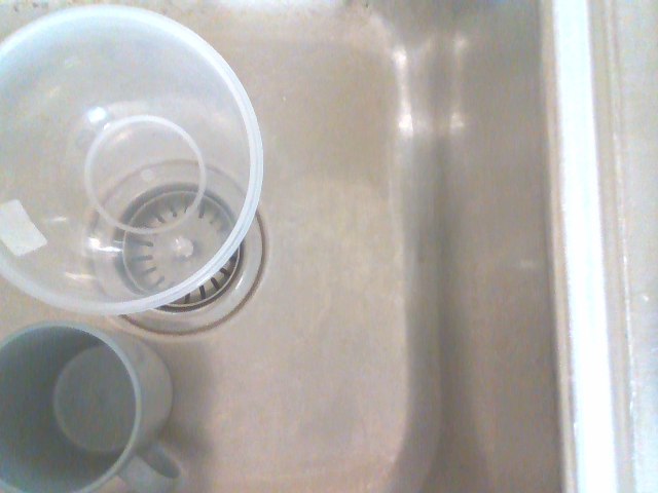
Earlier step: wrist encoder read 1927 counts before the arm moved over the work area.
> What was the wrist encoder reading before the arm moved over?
The wrist encoder read 1927 counts.
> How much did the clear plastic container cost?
I can't tell its price from a photo.
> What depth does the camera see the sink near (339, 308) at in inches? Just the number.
16.4
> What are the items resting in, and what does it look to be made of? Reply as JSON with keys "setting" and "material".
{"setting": "sink", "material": "metal"}
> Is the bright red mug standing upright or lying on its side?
The mug is gray, not red.
